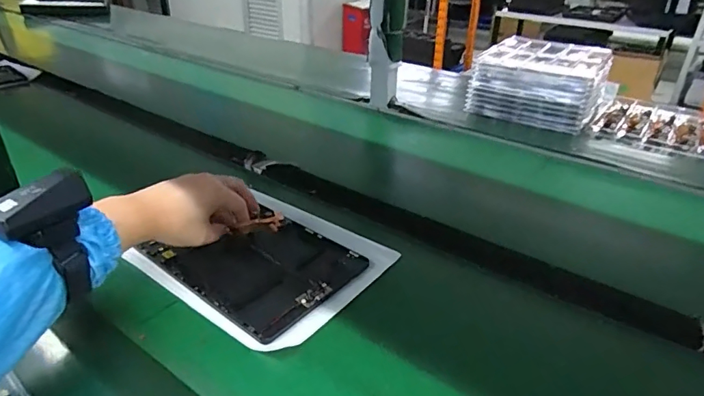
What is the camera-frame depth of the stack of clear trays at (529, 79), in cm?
97.9
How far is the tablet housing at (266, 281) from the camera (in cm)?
51.6
